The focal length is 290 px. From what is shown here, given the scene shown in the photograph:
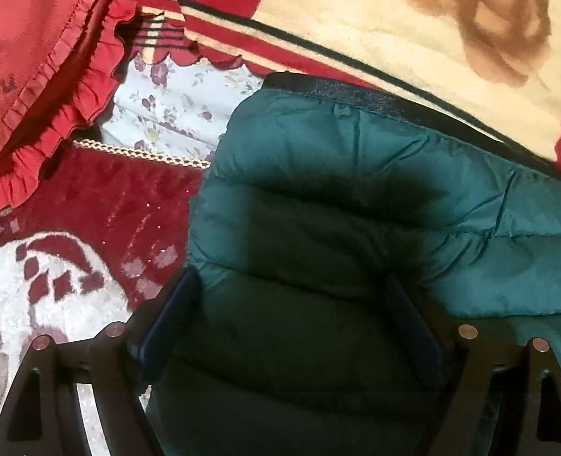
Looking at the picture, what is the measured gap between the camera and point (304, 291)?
0.349 feet

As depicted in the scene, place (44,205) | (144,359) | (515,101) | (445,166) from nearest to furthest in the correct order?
(144,359)
(445,166)
(515,101)
(44,205)

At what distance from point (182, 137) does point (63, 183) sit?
0.431 feet

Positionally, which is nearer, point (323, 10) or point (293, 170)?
point (293, 170)

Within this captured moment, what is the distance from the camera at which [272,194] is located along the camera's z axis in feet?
0.369

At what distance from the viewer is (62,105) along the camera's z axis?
19.7 centimetres

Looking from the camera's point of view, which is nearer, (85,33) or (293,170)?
(293,170)

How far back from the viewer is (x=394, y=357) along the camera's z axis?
0.292 ft

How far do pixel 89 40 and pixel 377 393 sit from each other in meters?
0.310

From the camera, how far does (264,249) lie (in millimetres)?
107

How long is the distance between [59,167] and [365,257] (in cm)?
28.1

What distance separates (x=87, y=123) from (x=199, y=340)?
0.805ft

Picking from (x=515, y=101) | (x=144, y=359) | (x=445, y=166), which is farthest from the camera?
(x=515, y=101)

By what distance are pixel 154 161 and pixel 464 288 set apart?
0.801 ft

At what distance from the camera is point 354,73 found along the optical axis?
6.75 inches

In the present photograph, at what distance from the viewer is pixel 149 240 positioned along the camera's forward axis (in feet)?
0.653

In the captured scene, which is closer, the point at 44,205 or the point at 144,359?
the point at 144,359

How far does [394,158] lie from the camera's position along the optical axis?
10.5cm

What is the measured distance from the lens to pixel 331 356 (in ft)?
0.300

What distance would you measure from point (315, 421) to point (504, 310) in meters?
0.096

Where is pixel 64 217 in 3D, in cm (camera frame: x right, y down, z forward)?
(-19.7, -0.5, 20.6)

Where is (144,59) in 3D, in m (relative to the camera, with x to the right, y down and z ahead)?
(-0.120, -0.141, 0.195)

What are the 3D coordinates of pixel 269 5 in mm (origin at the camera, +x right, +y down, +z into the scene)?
(-9, -157, 157)
